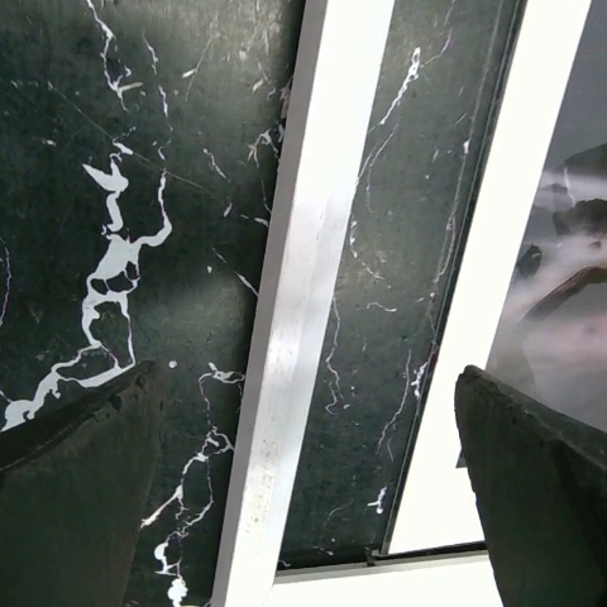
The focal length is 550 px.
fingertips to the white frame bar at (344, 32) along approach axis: 0.08 m
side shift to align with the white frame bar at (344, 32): Right by 0.01 m
